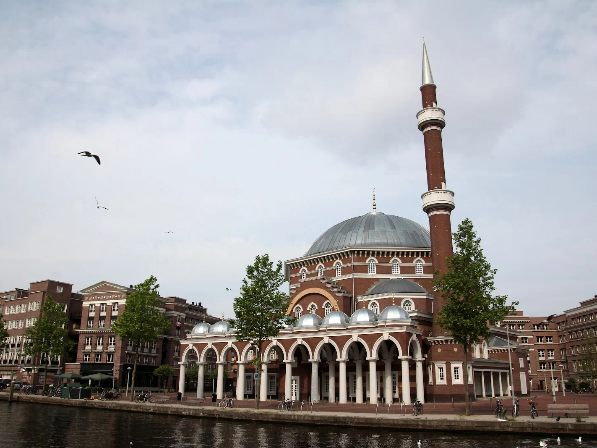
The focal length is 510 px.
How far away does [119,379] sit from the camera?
70673 mm

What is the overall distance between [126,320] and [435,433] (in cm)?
3397

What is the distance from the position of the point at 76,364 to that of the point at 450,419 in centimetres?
6044

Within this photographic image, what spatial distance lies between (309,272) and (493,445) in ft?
126

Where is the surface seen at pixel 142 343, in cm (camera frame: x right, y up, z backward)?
(-2207, -1699, -7243)

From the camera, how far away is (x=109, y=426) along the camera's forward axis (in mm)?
32587

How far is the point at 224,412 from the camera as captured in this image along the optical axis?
1485 inches

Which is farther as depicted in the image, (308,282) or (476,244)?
(308,282)

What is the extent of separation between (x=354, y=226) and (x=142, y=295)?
1035 inches

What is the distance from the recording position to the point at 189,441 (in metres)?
26.2

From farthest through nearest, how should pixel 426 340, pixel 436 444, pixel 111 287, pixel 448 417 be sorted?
pixel 111 287 → pixel 426 340 → pixel 448 417 → pixel 436 444

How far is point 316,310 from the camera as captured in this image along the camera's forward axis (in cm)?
5522

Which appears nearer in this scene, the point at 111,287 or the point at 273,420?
the point at 273,420

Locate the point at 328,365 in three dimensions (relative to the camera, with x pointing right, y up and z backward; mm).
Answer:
(2918, -13651, -49284)

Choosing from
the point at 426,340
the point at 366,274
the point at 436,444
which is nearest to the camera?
the point at 436,444

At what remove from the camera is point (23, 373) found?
254 ft

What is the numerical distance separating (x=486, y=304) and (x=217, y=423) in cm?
2018

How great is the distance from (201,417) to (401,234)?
105 ft

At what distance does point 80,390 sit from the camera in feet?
168

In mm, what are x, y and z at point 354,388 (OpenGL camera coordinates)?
(5429, -15886, -49321)

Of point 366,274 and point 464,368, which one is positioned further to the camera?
point 366,274

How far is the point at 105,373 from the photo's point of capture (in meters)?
70.8

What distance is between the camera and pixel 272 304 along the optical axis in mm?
43148
